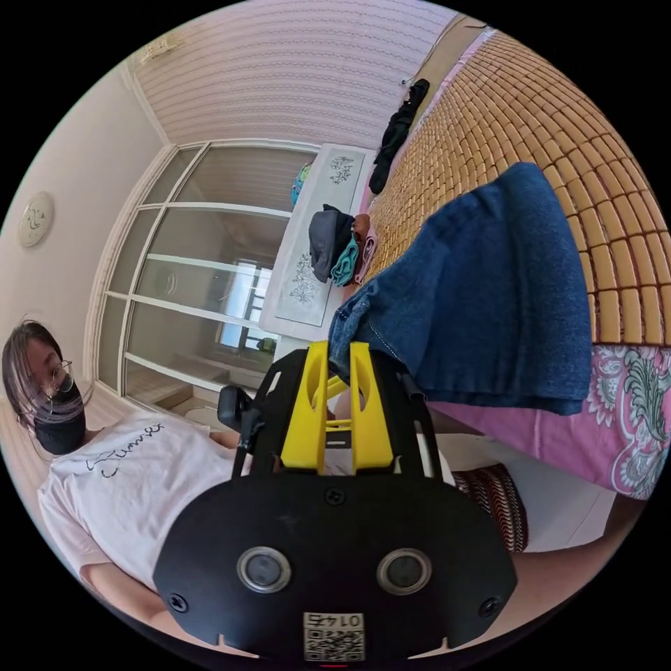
Which one is closer up, the spot at (x=398, y=445) or the spot at (x=308, y=185)? The spot at (x=398, y=445).
Which one is closer up, the spot at (x=429, y=182) or the spot at (x=304, y=175)? The spot at (x=429, y=182).
What's the camera depth reading for the spot at (x=341, y=193)? 4.7ft.
The spot at (x=305, y=238): more than 2.6ft from the lens or not? Return a boolean. True
Find the depth of the spot at (x=335, y=167). 4.7ft.
Determine the distance from the spot at (x=335, y=167) to the spot at (x=341, y=193). 1.2ft.
How far off is the spot at (x=304, y=175) from the spot at (x=305, y=238)? 2.9ft.
